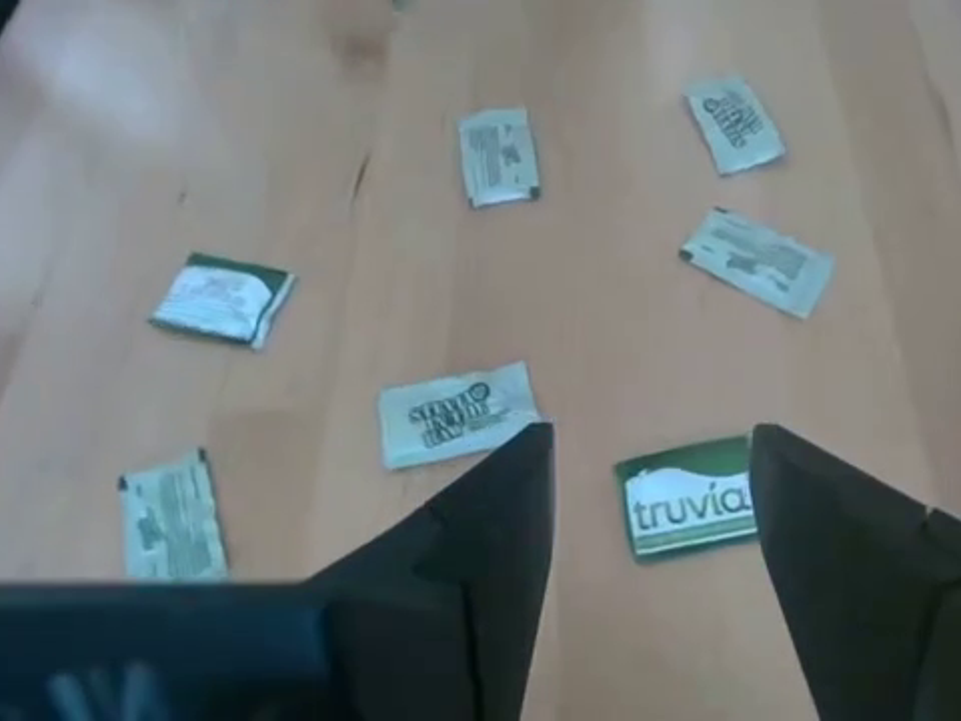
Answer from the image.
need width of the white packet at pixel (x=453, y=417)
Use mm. 33 millimetres
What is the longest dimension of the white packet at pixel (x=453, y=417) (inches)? 2.5 inches
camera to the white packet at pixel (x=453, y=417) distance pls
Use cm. 26.2 centimetres
